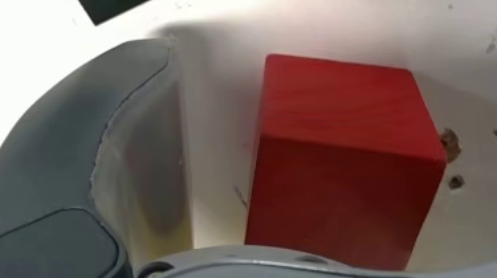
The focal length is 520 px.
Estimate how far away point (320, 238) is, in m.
0.121
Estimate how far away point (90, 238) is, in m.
0.071
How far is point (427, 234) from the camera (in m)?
0.169
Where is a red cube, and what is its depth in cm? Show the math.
Location: (341, 162)
Opposite edges: (255, 153), (441, 175)
Apparent size = sqrt((441 - 255)^2 + (175 - 153)^2) = 187 px
True size ≈ 3.8 cm
Distance = focal length * true size / apparent size = 520 * 3.8 / 187 = 10.6 cm
